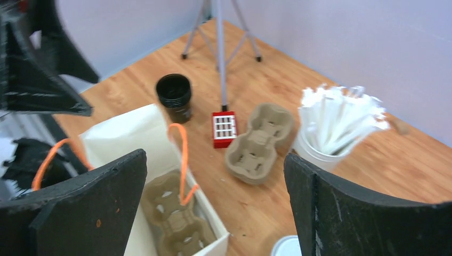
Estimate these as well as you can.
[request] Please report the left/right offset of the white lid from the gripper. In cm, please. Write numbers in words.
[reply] eleven centimetres to the right
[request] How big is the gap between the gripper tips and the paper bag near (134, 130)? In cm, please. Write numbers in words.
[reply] twenty-five centimetres
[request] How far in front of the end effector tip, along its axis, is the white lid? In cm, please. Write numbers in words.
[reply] one centimetre
